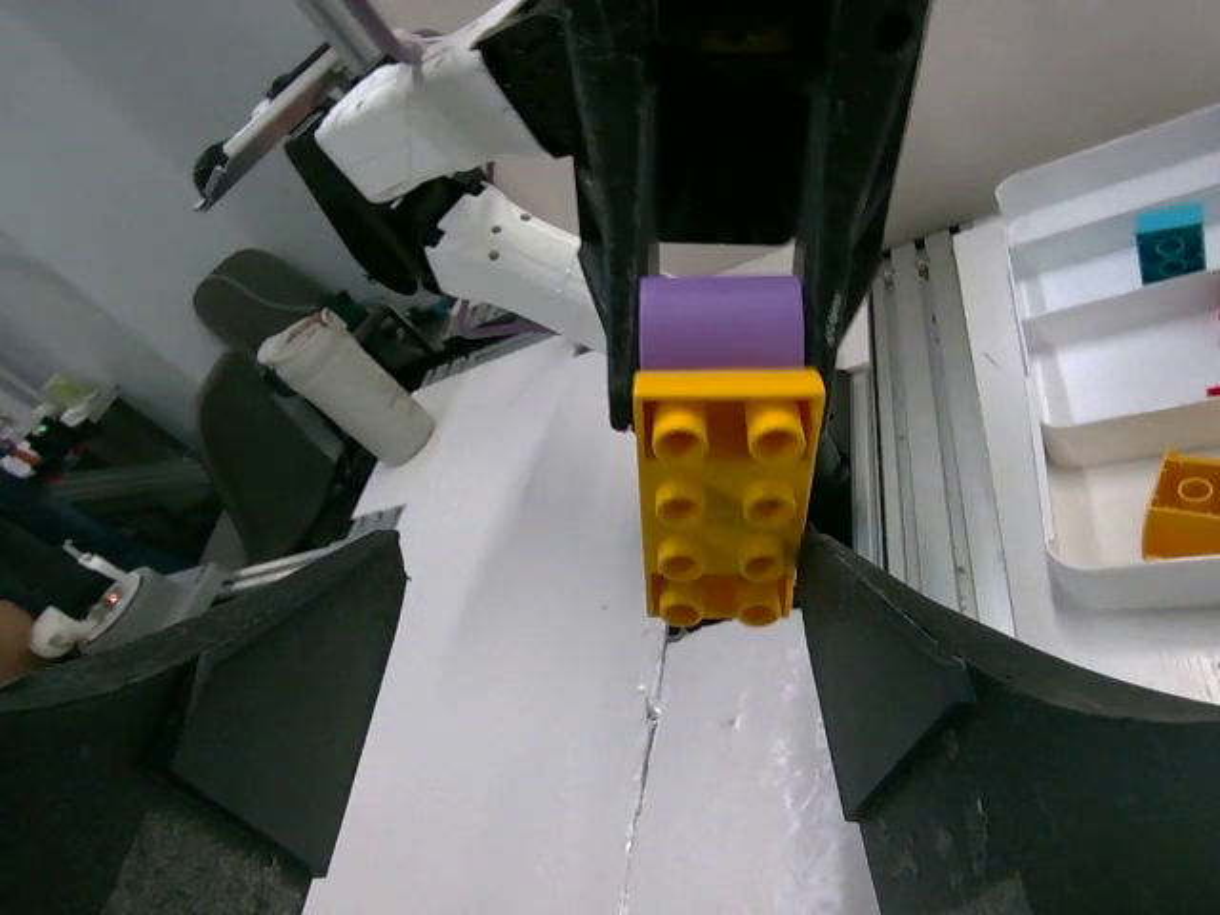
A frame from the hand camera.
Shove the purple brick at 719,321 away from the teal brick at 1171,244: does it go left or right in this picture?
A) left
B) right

A) left

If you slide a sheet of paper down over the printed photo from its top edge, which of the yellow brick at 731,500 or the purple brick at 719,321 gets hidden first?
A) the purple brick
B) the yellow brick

A) the purple brick

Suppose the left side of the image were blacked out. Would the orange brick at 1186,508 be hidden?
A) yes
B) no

B) no

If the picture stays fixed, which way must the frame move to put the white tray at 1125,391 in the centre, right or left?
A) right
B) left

A) right

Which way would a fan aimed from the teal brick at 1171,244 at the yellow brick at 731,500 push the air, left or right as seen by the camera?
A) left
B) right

A) left

